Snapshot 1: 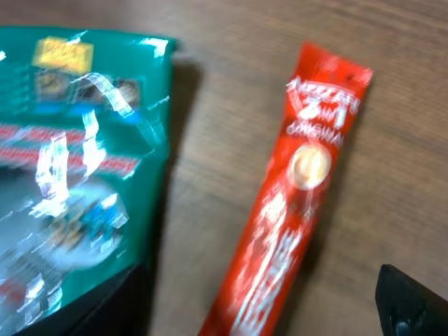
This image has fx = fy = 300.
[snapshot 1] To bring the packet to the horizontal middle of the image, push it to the left.
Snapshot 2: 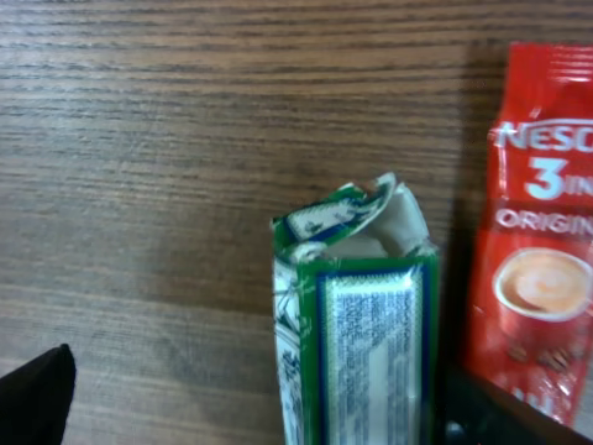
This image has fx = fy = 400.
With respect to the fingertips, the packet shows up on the right side of the frame.
